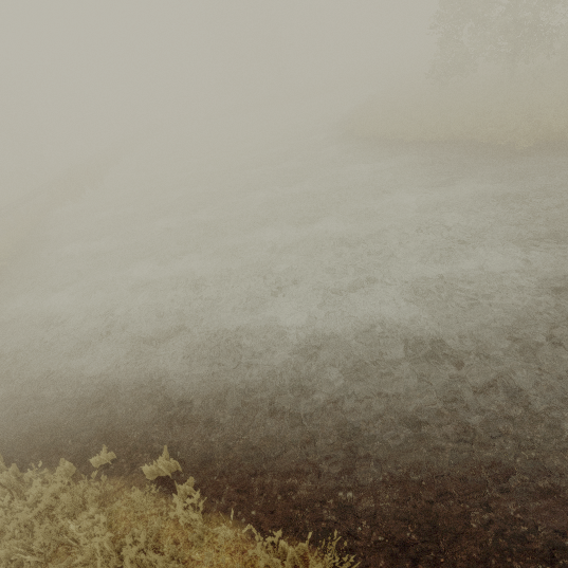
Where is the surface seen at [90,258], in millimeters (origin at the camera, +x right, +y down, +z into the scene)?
(-8795, -1127, 14959)

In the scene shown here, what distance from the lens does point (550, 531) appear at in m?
3.84

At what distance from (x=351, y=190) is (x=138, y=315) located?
9894mm

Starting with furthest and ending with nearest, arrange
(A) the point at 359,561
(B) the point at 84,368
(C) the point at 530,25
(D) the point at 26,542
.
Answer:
(C) the point at 530,25
(B) the point at 84,368
(D) the point at 26,542
(A) the point at 359,561

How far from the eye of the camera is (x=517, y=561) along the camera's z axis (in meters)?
3.66

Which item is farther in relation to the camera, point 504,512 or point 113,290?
point 113,290

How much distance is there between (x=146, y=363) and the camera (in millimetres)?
7879

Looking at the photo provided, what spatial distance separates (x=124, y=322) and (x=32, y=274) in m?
8.57

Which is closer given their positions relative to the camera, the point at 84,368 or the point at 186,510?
the point at 186,510

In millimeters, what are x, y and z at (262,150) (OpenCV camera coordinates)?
(-1695, -10041, 26283)

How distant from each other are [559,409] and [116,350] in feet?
29.9

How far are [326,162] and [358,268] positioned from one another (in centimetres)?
1148

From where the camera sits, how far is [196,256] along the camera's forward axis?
41.4ft

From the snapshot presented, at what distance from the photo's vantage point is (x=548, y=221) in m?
9.37

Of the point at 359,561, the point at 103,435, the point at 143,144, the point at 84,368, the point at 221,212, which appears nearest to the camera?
the point at 359,561

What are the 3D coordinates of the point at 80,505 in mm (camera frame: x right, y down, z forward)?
(-3294, 3580, 5104)

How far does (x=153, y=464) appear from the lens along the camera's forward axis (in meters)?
5.17

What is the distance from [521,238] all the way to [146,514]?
401 inches

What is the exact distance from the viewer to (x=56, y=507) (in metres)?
4.99

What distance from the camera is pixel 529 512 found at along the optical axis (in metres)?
4.03

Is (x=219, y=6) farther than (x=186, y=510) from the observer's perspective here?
Yes

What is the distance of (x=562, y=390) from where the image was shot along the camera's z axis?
529 cm
